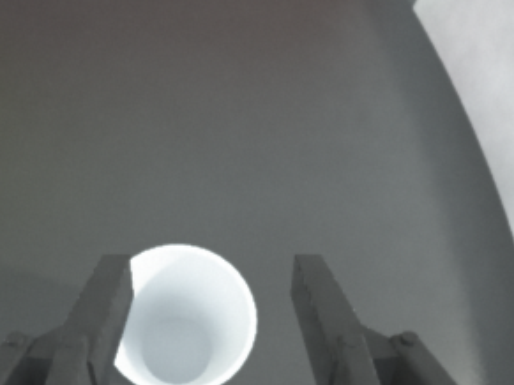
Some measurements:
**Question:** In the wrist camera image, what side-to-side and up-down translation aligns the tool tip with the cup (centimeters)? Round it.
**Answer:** left by 2 and down by 14

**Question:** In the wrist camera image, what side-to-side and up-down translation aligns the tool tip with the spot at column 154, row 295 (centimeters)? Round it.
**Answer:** left by 4 and down by 9

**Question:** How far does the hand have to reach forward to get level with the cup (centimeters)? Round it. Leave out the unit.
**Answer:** 16

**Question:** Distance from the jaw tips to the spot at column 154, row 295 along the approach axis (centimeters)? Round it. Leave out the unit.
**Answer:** 13

